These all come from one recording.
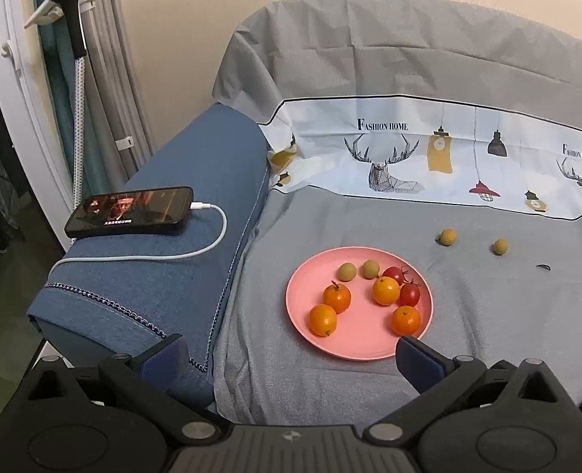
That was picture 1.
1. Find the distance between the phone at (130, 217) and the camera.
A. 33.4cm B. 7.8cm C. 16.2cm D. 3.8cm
A
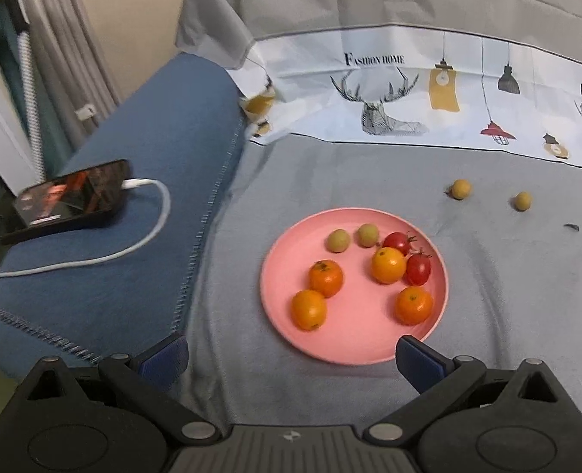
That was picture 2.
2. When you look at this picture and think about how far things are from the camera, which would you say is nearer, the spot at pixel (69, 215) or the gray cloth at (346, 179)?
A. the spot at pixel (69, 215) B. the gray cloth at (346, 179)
A
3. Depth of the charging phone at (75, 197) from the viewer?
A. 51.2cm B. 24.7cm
B
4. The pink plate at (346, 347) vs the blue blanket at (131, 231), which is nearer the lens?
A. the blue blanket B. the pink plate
A
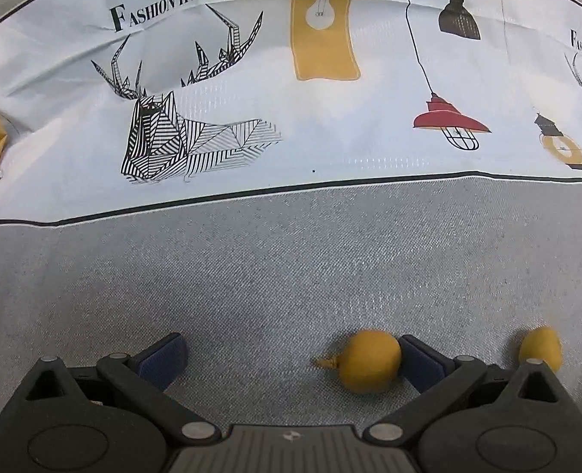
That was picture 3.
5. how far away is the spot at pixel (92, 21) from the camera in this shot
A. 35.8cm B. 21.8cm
B
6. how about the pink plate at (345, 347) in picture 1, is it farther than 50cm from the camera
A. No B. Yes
A
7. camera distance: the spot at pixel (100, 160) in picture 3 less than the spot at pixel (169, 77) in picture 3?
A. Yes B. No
A
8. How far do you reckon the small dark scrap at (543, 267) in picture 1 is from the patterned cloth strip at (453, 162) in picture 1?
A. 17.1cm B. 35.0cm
B
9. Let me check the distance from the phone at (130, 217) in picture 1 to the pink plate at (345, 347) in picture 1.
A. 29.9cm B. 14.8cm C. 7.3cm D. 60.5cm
A
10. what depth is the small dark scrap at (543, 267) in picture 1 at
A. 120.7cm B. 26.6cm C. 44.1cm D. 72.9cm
C
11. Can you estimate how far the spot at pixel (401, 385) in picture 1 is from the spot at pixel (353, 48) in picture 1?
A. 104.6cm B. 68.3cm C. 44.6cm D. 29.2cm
B
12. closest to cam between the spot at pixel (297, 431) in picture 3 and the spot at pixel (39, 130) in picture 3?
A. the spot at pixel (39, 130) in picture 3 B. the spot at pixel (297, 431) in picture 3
B
